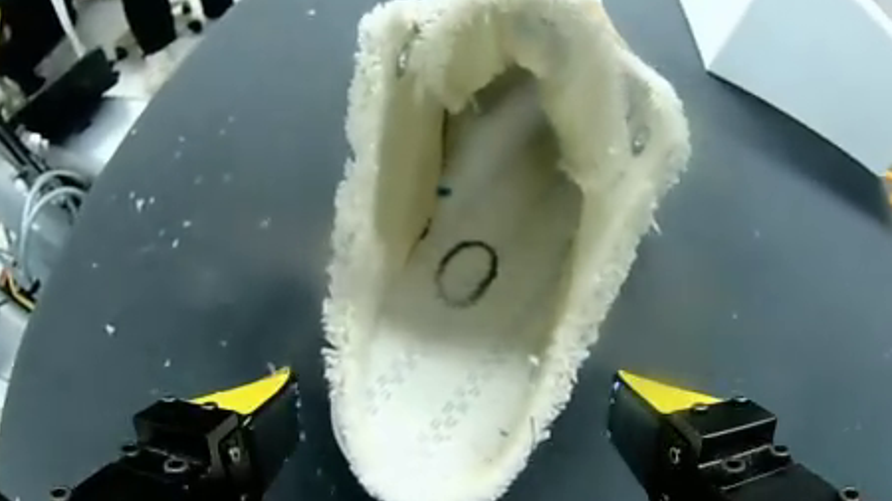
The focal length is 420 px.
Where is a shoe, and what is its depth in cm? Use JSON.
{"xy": [518, 141], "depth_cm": 20.6}
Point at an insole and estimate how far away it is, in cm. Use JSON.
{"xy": [460, 339], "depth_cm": 15.5}
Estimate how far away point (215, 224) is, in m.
0.175
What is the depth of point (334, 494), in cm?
13.0
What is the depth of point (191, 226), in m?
0.172
